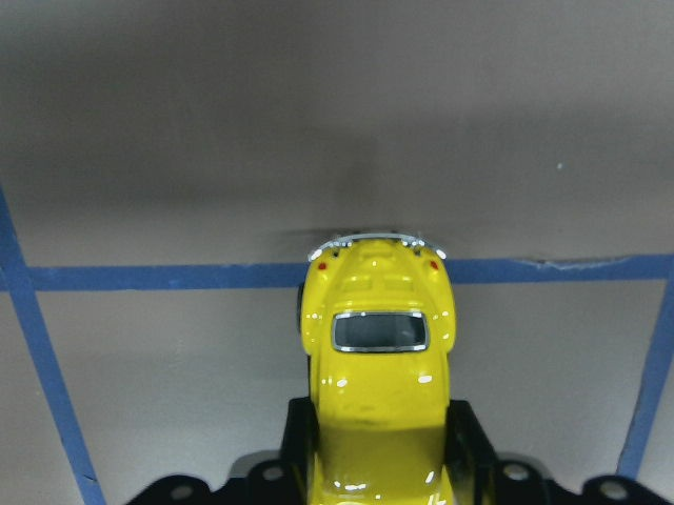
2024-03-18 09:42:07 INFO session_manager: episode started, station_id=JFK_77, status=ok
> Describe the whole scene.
A yellow toy car with a rounded body sits between the black fingers of a gripper, seen from above. The surface below is plain and greyish, with strips of blue tape marking out lines on it. Nothing else of note is in view.
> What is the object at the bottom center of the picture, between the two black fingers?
A yellow toy car
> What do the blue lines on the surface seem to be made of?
Adhesive tape
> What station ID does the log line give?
JFK_77
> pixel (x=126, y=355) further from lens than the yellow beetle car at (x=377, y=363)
Yes.
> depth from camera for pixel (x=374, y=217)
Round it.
Somewhere near 7 inches.
